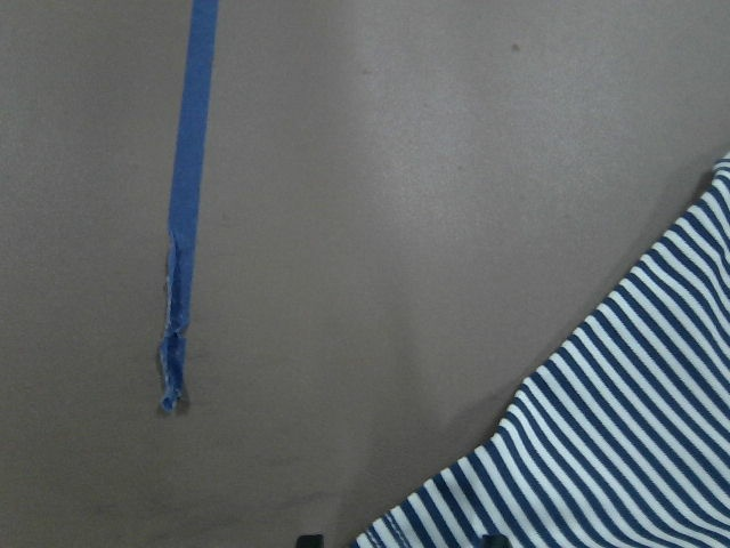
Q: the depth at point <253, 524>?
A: In camera coordinates, point <253, 524> has a depth of 0.162 metres.
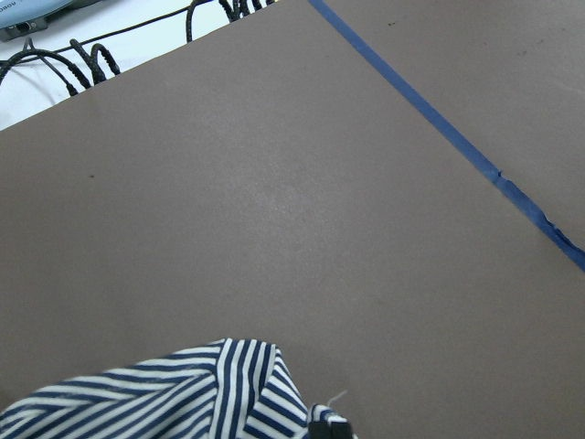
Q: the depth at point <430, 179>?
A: In camera coordinates, point <430, 179> has a depth of 0.263 metres.
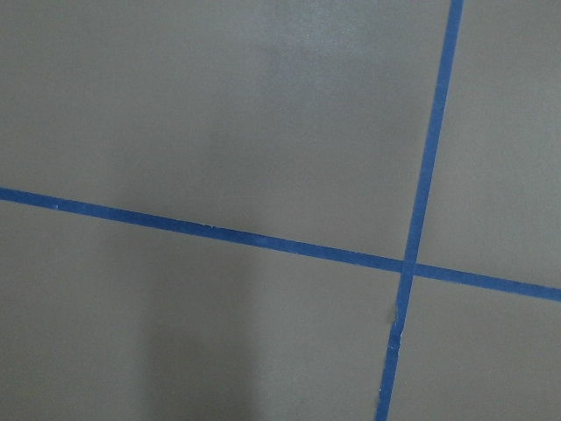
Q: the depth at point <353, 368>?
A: In camera coordinates, point <353, 368> has a depth of 0.328 metres.
